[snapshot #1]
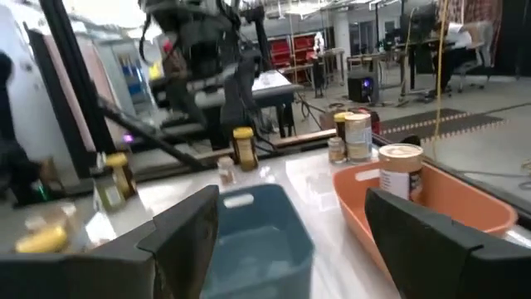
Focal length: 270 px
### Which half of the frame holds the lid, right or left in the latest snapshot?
left

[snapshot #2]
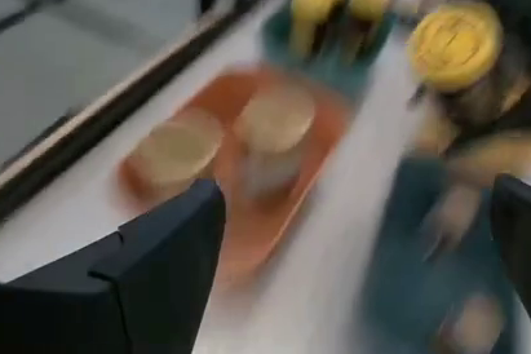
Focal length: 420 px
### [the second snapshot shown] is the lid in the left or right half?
right

